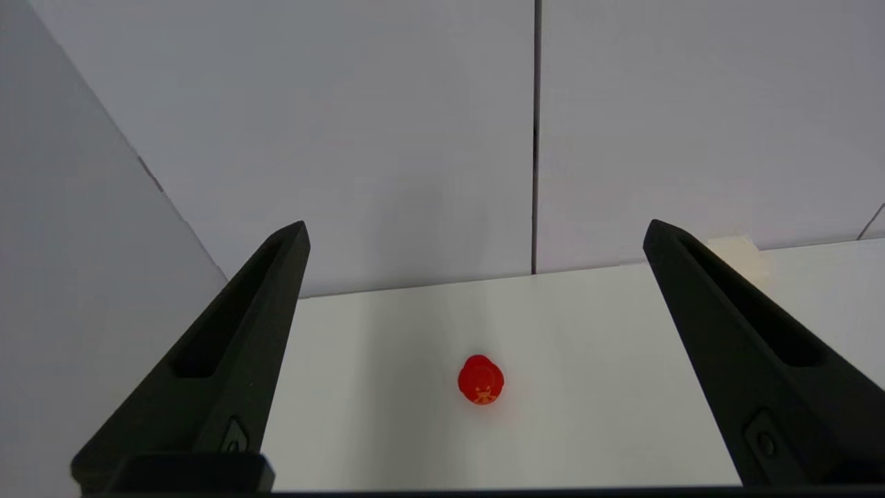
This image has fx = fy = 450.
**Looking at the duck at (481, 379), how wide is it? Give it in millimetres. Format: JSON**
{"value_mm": 47}

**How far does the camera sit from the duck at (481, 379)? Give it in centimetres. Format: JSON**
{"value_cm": 44.2}

